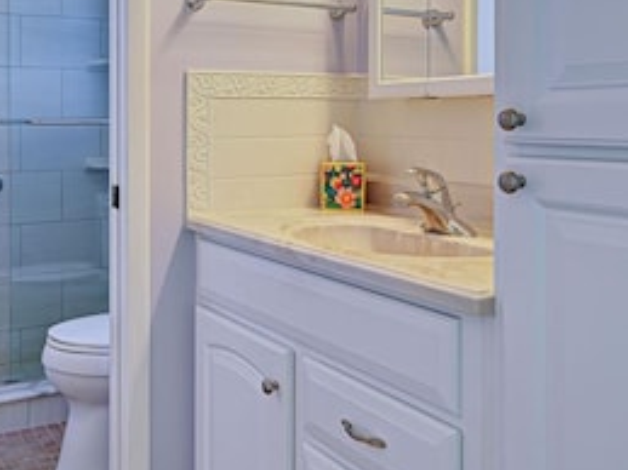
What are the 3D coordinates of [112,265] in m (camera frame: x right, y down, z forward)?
(-0.52, 0.08, 2.03)

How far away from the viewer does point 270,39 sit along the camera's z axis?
2150 mm

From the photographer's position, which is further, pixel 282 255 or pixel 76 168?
pixel 76 168

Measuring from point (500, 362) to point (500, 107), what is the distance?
37cm

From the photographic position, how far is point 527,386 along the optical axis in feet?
3.85

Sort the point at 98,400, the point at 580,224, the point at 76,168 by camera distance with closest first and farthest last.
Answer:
the point at 580,224 → the point at 98,400 → the point at 76,168

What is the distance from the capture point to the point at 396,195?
2092 mm

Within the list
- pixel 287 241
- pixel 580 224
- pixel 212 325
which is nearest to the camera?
pixel 580 224

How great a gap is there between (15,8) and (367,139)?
172 cm

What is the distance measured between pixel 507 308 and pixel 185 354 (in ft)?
3.62

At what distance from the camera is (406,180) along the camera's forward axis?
2.20m

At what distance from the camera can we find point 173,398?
208 cm

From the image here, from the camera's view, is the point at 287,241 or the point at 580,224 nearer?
the point at 580,224

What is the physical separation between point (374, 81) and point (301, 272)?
753mm

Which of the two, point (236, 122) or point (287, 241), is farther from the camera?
point (236, 122)

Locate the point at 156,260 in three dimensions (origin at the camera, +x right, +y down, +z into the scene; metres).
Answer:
(-0.40, 0.06, 2.02)

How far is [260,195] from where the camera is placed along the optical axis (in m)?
2.17

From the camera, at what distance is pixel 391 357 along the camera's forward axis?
4.59 feet

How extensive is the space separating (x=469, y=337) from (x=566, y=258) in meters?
0.21

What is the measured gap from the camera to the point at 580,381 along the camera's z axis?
111 cm

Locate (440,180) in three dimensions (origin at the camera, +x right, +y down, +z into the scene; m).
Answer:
(0.29, -0.13, 1.91)

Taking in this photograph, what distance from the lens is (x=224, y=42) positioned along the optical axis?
2.07m

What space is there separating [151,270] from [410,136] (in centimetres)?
77
